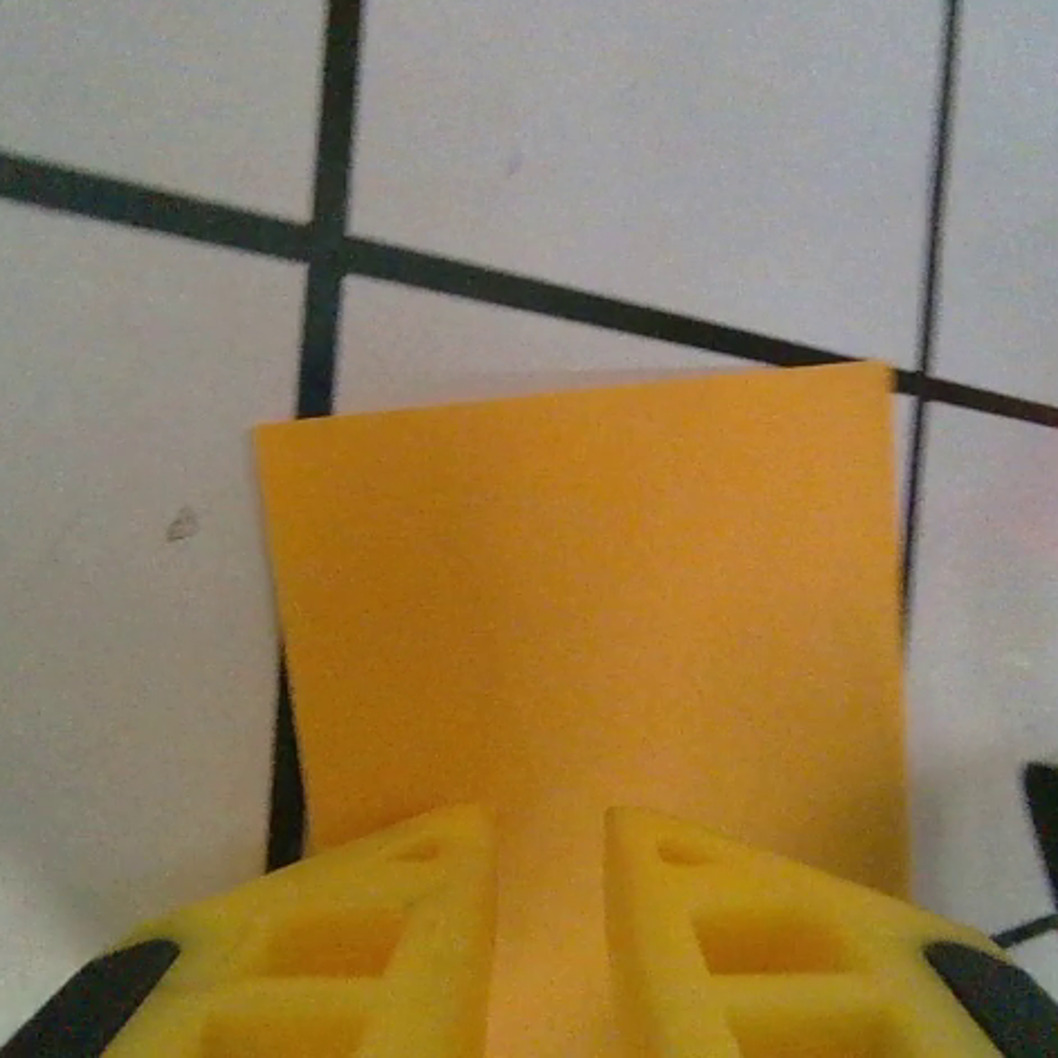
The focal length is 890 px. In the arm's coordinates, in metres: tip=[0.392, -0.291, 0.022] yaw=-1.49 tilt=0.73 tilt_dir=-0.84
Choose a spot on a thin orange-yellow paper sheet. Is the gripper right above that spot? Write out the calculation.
Thin orange-yellow paper sheet: pixel (576, 603)
Where the gripper would land: (494, 817)
Error right in the picture: about 0.011 m
Error up in the picture: about 0.024 m
Picture right, in the arm's axes = (cos(yaw), sin(yaw)) = (cos(-1.49), sin(-1.49)) = (0.081, -0.997)
Picture up, in the arm's axes = (-sin(yaw), cos(yaw)) = (0.997, 0.081)
Move = error right * picture right + error up * picture up = 0.011 * (0.081, -0.997) + 0.024 * (0.997, 0.081) = (0.025, -0.009) m
New position = tip + move = (0.392, -0.291) + (0.025, -0.009) = (0.417, -0.300) m
Length of the move = sqrt(0.025^2 + (-0.009)^2) = 0.027 m
Lined up (within 0.02 m)? 0.027 >= 0.02, so no
